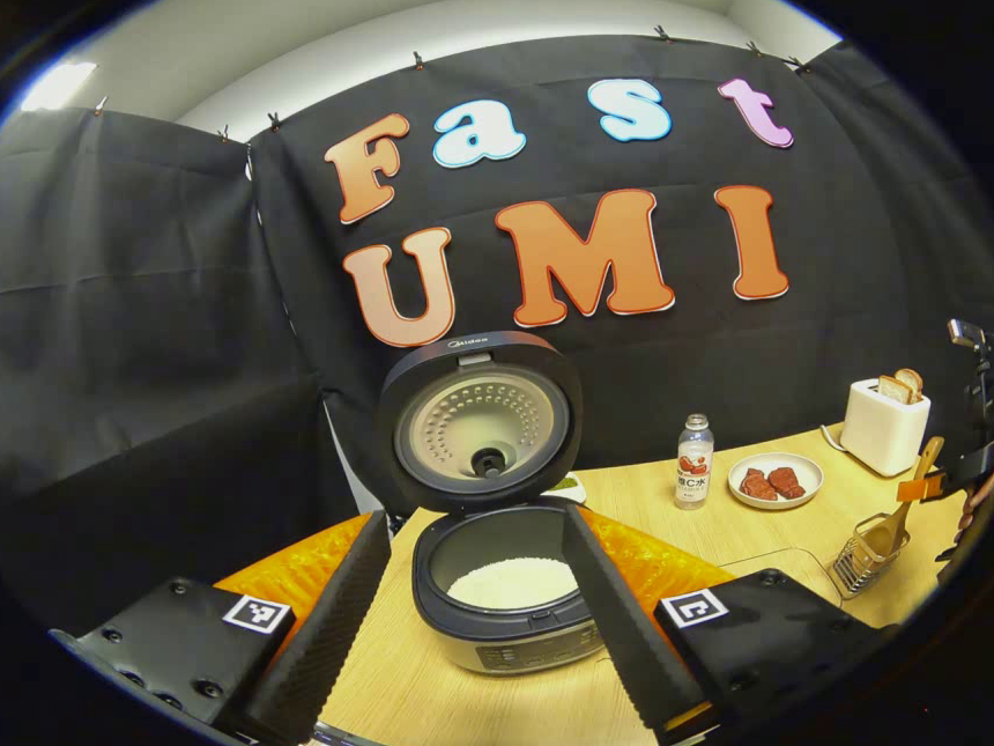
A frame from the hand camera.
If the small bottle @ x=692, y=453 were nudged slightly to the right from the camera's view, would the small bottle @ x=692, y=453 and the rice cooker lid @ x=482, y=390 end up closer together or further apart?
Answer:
further apart
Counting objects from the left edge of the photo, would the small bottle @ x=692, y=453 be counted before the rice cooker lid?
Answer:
no
